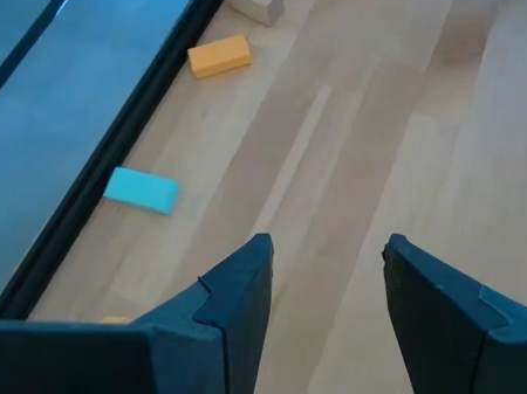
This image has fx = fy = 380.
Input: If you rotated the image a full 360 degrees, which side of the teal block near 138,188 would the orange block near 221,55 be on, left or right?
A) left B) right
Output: B
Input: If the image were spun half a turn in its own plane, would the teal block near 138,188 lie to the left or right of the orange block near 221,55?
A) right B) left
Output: A
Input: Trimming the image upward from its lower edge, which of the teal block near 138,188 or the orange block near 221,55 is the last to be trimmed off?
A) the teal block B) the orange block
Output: B
